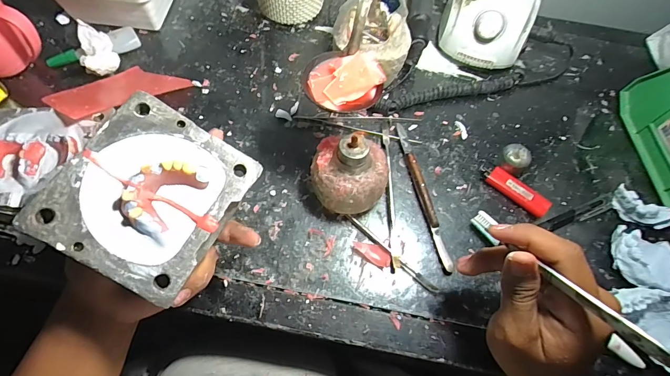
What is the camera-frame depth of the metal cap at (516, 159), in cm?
40.4
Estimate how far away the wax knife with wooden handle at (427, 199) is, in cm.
38.4
